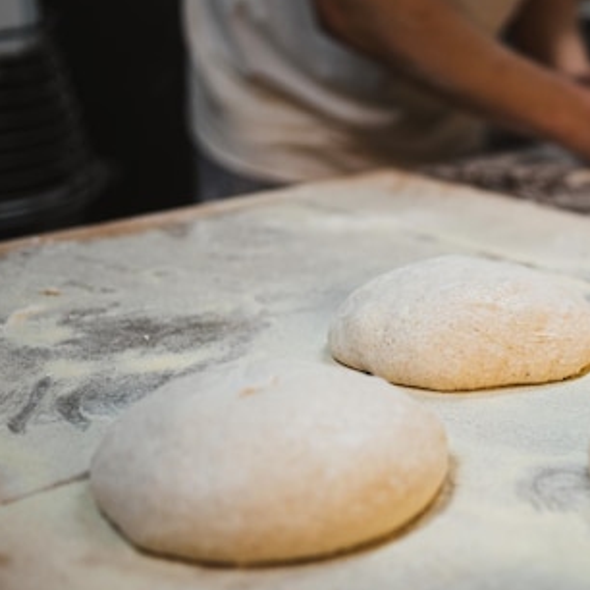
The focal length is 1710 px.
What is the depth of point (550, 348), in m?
1.088
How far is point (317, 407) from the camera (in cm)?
95.4
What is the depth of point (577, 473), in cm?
99.2
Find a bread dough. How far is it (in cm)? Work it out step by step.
Position in the image: (268, 465)
Edge pixels: (91, 477), (446, 450)
Size in pixels = √((446 − 91)² + (477 − 450)²) = 356 px
Actual size ≈ 19.5 cm
Depth = focal length × actual size / size in pixels = 1710 × 19.5 / 356 = 93.7 cm
